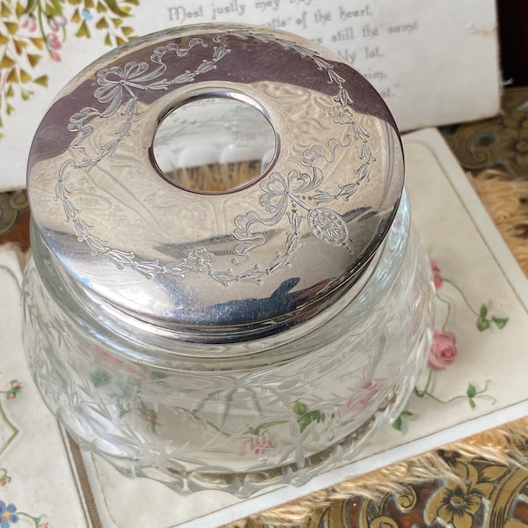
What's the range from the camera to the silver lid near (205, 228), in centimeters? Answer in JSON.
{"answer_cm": 24.2}
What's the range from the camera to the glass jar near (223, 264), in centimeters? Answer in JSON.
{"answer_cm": 24.0}
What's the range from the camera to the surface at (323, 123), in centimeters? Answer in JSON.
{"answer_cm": 25.2}
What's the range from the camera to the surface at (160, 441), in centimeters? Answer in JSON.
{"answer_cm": 29.7}
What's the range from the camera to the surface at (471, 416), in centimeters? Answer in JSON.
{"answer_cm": 33.1}
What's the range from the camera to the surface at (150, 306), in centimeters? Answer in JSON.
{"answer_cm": 23.9}
